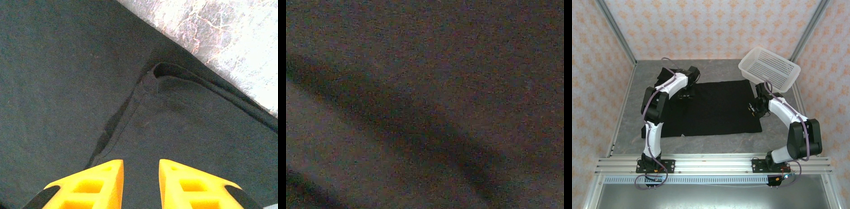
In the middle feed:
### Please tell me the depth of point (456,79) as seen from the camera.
~0.114 metres

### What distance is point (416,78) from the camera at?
~0.118 metres

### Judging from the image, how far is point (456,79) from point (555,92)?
~0.031 metres

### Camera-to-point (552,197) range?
~0.112 metres

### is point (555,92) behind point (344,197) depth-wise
no

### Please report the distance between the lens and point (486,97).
~0.112 metres

